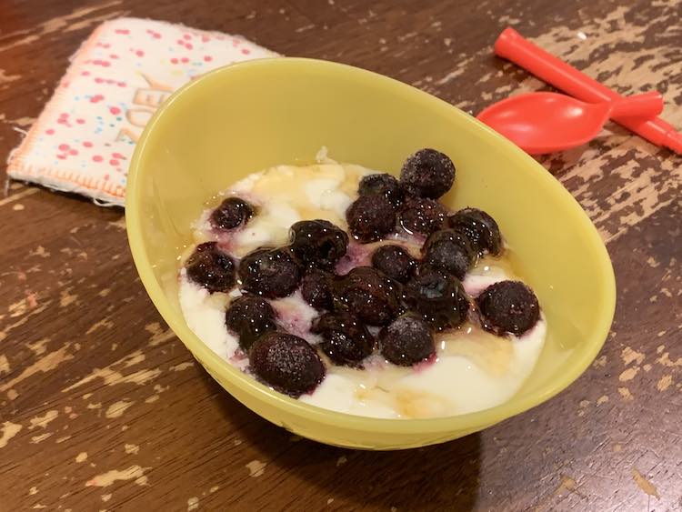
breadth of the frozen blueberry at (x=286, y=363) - 1.7 cm.
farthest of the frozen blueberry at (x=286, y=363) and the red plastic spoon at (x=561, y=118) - The red plastic spoon.
